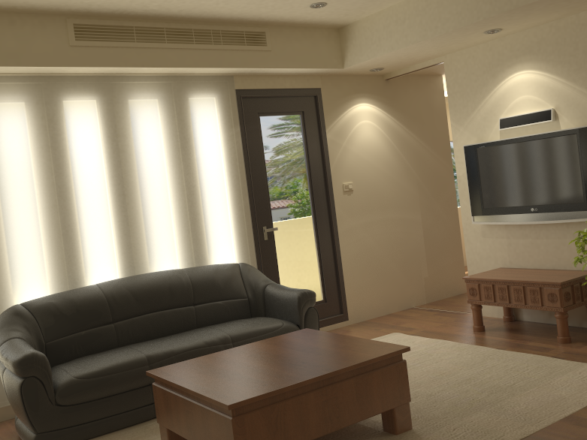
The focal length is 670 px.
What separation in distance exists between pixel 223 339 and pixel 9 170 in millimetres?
2088

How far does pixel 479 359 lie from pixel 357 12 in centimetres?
322

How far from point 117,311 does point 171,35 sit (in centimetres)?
243

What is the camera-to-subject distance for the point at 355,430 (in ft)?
13.0

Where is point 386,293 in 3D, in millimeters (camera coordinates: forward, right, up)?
(7218, 1010, -801)

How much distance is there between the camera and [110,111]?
5572 millimetres

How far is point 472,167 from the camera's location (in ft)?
20.6

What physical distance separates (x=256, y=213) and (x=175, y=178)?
90 cm

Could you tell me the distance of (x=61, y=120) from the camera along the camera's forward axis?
535 cm

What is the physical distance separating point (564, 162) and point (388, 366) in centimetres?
273

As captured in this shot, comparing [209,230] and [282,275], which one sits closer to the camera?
[209,230]

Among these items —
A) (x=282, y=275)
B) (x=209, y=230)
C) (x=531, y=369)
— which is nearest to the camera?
(x=531, y=369)

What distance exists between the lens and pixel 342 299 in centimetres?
687

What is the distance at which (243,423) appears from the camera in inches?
128

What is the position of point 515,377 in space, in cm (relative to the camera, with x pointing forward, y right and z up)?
(455, 152, -108)

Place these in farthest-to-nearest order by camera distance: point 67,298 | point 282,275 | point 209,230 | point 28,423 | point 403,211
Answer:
point 403,211
point 282,275
point 209,230
point 67,298
point 28,423

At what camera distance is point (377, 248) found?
7.17m

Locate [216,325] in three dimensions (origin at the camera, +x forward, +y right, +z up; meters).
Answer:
(5.30, -0.61, -0.83)

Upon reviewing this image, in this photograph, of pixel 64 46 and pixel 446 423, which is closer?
pixel 446 423

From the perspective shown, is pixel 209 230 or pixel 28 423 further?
pixel 209 230

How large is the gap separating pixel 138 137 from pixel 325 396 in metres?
3.11

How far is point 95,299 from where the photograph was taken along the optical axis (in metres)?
5.07

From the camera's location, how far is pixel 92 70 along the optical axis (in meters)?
5.32
